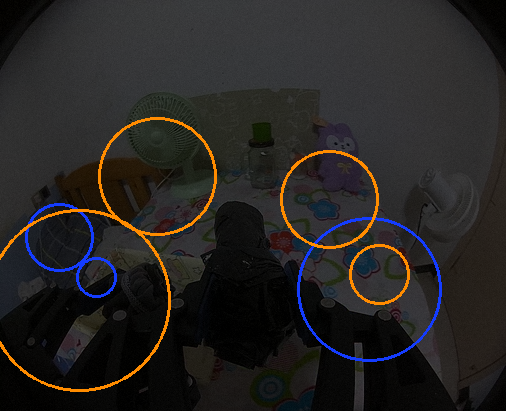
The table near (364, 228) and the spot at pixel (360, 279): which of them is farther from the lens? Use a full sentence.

Out of the table near (364, 228) and the spot at pixel (360, 279), the one further from the camera is the table near (364, 228).

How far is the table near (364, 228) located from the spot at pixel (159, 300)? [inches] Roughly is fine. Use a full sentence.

The 3D distance between the table near (364, 228) and the spot at pixel (159, 300) comes to 17 inches.

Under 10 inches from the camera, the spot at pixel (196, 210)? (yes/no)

no

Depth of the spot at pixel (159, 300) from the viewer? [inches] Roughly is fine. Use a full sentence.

The distance from the camera to the spot at pixel (159, 300) is 4 inches.

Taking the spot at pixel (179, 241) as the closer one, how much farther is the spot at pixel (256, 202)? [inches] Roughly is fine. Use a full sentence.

Seen from the camera, the spot at pixel (256, 202) lies further off than the spot at pixel (179, 241) by about 4 inches.

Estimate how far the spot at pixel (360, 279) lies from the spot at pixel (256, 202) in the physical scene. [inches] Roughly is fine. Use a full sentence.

From the spot at pixel (256, 202) to the spot at pixel (360, 279) it is 13 inches.

